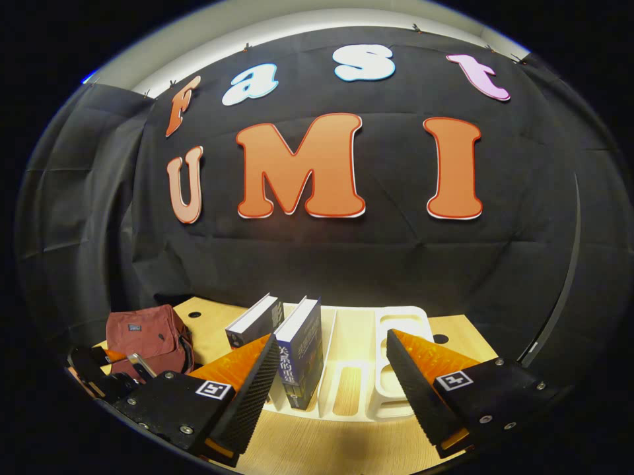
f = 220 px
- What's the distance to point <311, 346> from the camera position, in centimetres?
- Around 30.5 centimetres.
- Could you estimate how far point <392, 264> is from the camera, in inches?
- Around 20.1 inches.
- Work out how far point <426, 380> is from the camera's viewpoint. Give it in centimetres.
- Around 6.7 centimetres.
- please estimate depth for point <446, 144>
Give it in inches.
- Around 15.0 inches.
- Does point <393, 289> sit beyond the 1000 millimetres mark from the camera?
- No.
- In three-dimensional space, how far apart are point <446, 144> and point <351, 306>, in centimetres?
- Around 56.6 centimetres.
